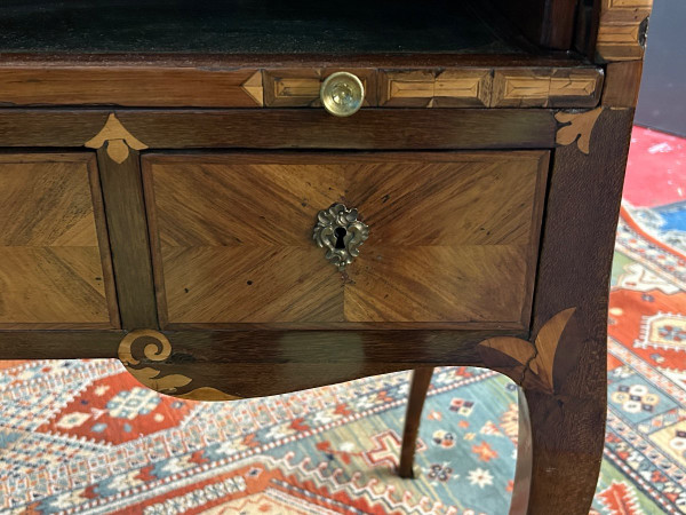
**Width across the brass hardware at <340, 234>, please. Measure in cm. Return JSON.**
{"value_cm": 4}

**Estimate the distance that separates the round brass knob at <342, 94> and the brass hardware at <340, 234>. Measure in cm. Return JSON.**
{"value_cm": 10}

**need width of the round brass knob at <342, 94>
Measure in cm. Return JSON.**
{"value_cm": 3}

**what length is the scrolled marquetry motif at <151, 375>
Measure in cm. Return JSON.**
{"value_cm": 9}

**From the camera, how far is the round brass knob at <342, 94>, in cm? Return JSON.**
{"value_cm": 74}

